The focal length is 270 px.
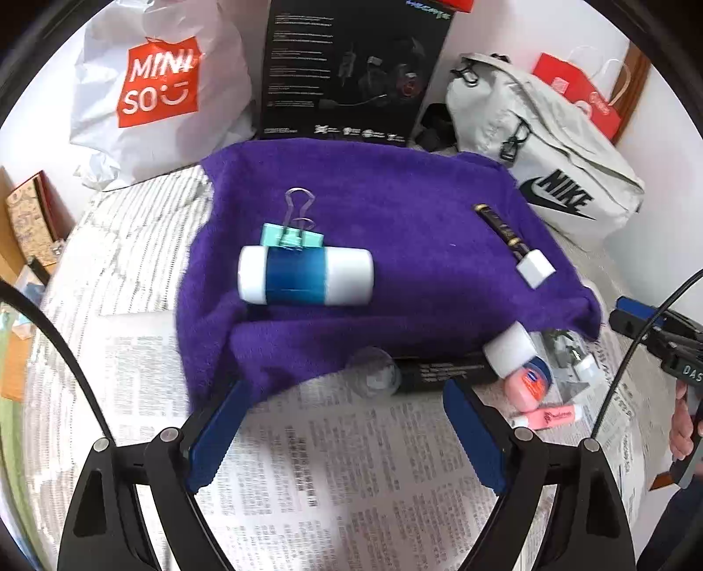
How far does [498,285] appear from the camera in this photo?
0.215 metres

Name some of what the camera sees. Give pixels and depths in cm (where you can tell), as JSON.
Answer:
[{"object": "towel", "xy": [396, 211], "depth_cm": 24.1}, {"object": "bottle", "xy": [306, 276], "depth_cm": 14.6}, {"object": "box", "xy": [347, 70]}, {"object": "binder clip", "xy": [292, 235], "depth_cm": 17.7}, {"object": "shopping bag", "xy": [154, 88]}]

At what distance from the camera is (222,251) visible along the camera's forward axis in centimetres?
15.4

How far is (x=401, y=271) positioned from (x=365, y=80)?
247mm

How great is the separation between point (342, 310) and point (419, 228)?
0.120 metres

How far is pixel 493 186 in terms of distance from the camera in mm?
285

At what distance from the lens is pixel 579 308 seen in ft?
0.603

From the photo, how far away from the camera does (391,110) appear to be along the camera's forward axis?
28.2cm

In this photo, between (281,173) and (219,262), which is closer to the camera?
(219,262)

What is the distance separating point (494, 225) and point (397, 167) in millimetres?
123

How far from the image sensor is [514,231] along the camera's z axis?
0.267 m

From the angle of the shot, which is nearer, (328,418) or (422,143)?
(328,418)

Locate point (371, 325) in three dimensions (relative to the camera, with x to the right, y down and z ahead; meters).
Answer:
(0.012, 0.010, 0.136)

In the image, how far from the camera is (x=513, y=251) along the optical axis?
24.4 centimetres

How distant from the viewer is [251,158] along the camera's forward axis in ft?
0.704

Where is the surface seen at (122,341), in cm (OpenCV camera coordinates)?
(-15.0, 2.4, 13.2)

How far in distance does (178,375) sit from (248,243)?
104 millimetres

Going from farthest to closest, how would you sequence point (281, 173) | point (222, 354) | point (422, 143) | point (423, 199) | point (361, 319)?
point (422, 143)
point (423, 199)
point (281, 173)
point (361, 319)
point (222, 354)
